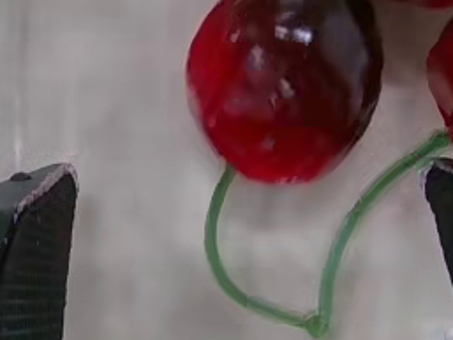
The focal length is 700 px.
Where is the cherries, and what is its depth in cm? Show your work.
Location: (288, 66)
Endpoints: (205, 136), (368, 7)
Apparent size = sqrt((368 - 205)^2 + (136 - 7)^2) = 208 px
True size: about 2.9 cm
Distance = focal length * true size / apparent size = 700 * 2.9 / 208 = 9.8 cm
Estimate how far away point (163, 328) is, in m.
0.121
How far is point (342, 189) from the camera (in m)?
0.114
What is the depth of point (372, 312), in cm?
11.8
